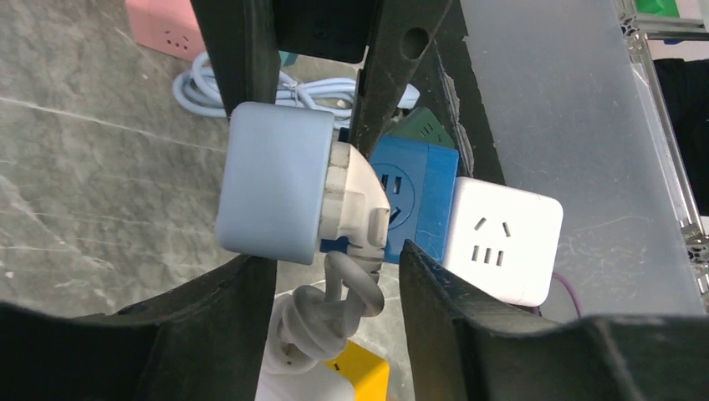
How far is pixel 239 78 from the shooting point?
116 mm

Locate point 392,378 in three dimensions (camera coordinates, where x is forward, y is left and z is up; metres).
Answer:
(0.357, -0.039, -0.175)

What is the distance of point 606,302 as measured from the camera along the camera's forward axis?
507 mm

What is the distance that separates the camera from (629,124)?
60.6 centimetres

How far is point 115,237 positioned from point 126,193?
0.036 m

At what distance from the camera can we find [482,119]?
1.500 ft

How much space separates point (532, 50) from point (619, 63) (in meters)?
0.228

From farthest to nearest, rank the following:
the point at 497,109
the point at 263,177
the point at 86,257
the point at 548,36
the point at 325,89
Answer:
the point at 548,36
the point at 497,109
the point at 325,89
the point at 86,257
the point at 263,177

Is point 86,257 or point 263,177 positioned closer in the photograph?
point 263,177

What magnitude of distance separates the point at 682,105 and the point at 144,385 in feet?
3.842

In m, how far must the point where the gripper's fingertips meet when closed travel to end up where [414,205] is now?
0.042

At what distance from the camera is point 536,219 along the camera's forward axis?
17.6 cm

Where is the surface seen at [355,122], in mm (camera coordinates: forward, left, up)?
(125, -1, 28)

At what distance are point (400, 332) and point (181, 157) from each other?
0.879 feet

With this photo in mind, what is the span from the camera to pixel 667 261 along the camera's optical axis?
1.931 feet

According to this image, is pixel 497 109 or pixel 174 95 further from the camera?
pixel 497 109

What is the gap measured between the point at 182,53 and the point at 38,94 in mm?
111

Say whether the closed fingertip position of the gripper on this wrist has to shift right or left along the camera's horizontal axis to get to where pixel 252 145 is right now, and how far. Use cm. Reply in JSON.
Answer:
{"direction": "left", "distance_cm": 2.0}

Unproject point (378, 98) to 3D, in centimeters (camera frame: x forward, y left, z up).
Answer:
(11.9, -0.8, 3.4)

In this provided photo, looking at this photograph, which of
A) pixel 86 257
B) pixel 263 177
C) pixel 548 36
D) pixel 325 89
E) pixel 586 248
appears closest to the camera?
pixel 263 177

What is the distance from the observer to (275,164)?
0.094 metres

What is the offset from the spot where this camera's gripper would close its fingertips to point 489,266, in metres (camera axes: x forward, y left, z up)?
(0.024, -0.072, -0.014)

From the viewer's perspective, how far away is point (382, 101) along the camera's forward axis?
0.119 meters

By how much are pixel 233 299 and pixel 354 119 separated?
0.070 metres

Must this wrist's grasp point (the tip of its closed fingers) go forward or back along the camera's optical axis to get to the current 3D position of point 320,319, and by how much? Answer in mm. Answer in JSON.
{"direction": "back", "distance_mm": 21}

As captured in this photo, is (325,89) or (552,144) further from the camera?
(552,144)

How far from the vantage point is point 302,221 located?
0.308ft
